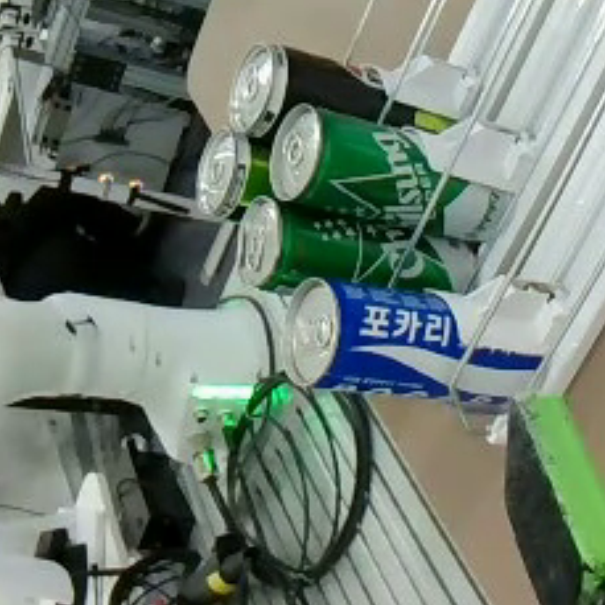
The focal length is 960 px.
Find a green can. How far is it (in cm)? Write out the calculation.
Position in the image: (342, 167)
Endpoints: (377, 224), (402, 129)
Size in pixels = sqrt((402 - 377)^2 + (224 - 129)^2) = 98 px
Physical size ≈ 5.2 cm
Depth = focal length * physical size / size in pixels = 960 * 5.2 / 98 = 50.9 cm
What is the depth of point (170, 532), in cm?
118.0
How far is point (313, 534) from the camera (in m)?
0.924
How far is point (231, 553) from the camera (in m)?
0.985
